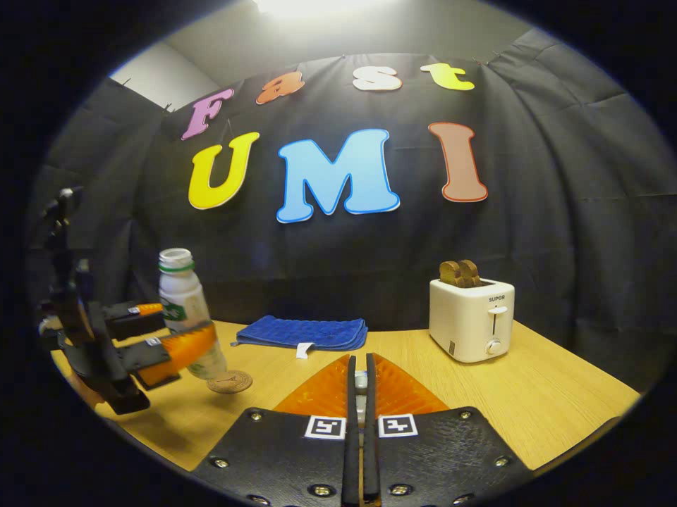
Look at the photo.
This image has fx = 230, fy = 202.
The picture puts the surface at (x=398, y=132) at a depth of 59.1 centimetres.
Of the toaster @ (x=472, y=317) and the small pale lid @ (x=361, y=380), the lower depth value goes to the small pale lid.
Looking at the surface at (x=204, y=401) and the surface at (x=527, y=187), the one further back is the surface at (x=527, y=187).
From the lens, the surface at (x=363, y=180) is about 60.5 centimetres away.
